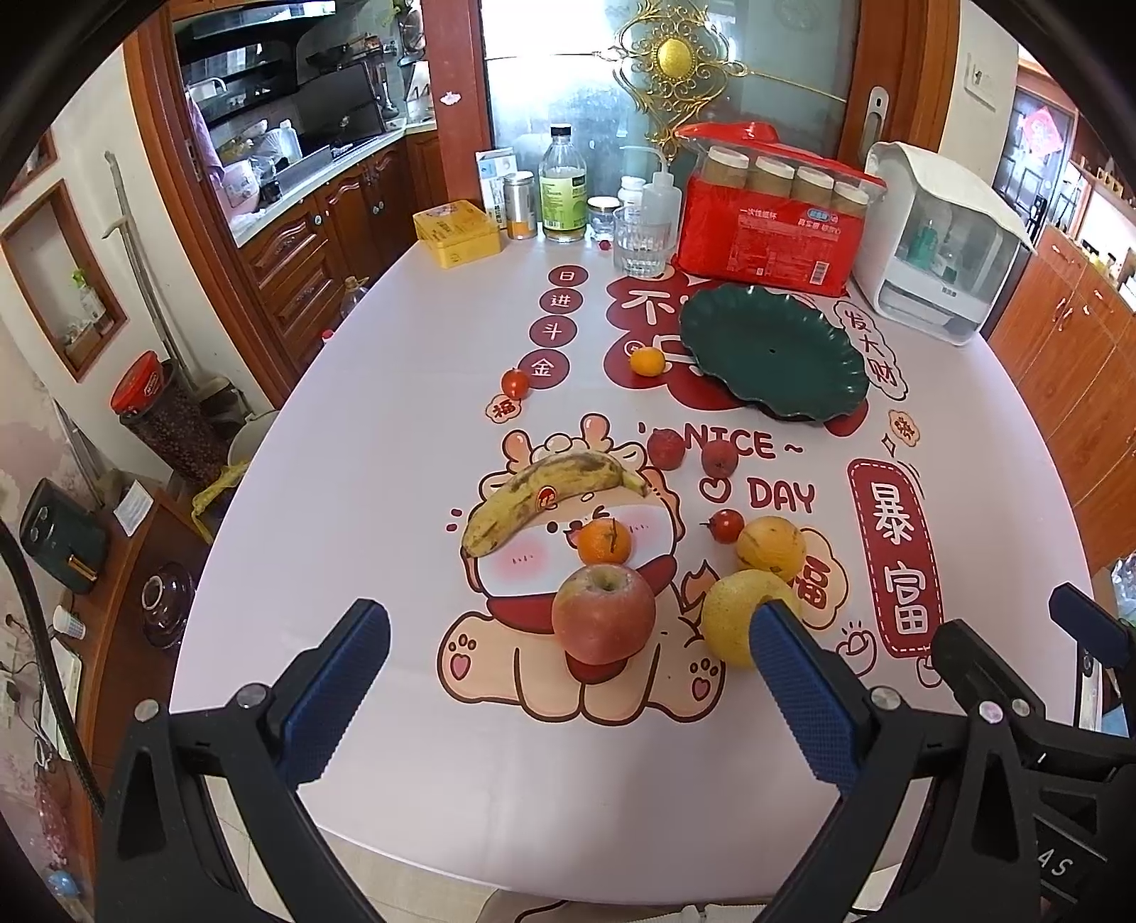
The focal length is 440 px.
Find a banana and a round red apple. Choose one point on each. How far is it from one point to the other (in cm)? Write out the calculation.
Banana: pixel (561, 476), depth ≈ 34.0 cm
Round red apple: pixel (605, 607), depth ≈ 25.9 cm
Offset in the image plane ≈ 8.6 cm
Depth offset = 34.0 - 25.9 = 8.1 cm
Distance = sqrt(offset in the image plane^2 + depth offset^2) = sqrt(8.6^2 + 8.1^2) = 11.8 cm
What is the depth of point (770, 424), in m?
0.407
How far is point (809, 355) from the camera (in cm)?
45.6
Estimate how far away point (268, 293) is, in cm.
104.9
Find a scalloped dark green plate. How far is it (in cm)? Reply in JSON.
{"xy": [771, 347], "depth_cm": 46.3}
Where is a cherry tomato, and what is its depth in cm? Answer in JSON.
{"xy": [515, 383], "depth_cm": 41.4}
